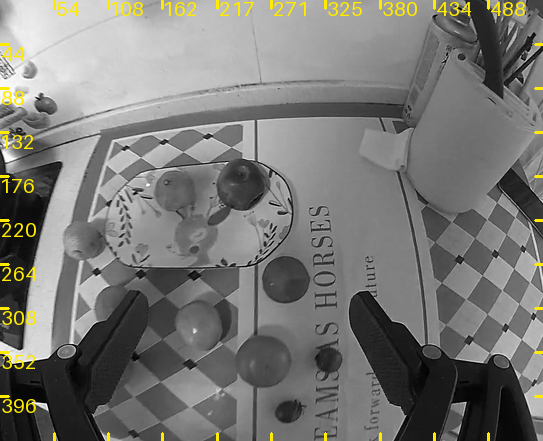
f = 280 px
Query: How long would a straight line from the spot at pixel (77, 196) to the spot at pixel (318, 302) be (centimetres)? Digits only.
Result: 46.3
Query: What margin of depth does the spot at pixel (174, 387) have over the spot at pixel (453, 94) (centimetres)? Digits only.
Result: 5.0
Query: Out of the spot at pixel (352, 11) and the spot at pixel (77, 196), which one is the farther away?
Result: spot at pixel (77, 196)
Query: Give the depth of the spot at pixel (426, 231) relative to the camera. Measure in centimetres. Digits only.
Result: 37.1
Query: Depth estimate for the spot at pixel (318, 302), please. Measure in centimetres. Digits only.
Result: 34.3
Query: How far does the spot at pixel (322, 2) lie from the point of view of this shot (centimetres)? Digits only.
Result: 30.1
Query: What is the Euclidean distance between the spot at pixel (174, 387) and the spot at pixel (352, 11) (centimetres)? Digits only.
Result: 58.7
